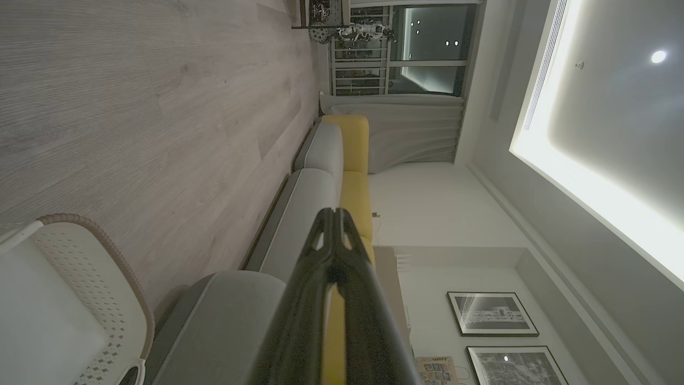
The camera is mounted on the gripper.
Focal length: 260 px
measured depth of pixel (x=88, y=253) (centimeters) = 36
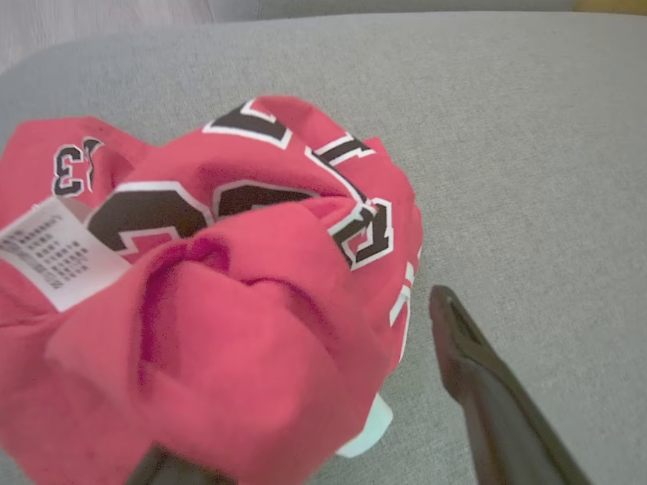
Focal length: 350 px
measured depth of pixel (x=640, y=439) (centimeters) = 25
